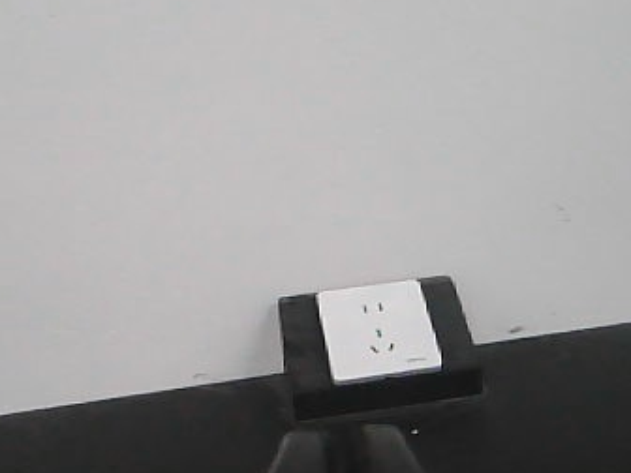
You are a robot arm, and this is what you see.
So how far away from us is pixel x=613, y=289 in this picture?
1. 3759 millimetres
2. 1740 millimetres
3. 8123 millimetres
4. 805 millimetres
4. 805 millimetres
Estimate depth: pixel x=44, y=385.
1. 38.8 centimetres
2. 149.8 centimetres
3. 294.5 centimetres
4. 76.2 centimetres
4. 76.2 centimetres
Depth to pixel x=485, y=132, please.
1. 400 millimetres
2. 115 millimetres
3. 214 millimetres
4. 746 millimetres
4. 746 millimetres
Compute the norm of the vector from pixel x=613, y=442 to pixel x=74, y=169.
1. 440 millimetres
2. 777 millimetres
1. 440 millimetres
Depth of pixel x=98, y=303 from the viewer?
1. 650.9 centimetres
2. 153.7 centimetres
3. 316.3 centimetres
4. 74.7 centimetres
4. 74.7 centimetres
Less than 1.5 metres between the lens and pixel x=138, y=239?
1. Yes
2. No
1. Yes
